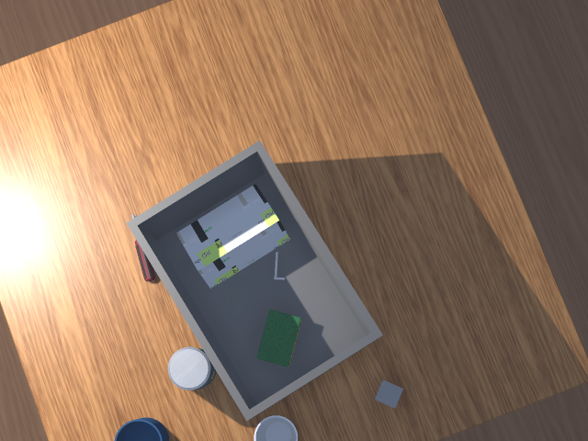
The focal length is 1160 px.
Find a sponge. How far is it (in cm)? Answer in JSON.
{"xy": [278, 338], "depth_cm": 206.4}
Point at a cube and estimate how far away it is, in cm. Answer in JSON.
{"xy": [389, 393], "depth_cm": 204.6}
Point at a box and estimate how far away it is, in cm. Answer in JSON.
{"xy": [232, 236], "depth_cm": 203.3}
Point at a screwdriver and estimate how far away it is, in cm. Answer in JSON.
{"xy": [144, 263], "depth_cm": 210.9}
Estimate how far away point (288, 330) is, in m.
2.07
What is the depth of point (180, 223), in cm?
211.4
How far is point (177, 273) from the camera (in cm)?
212.1
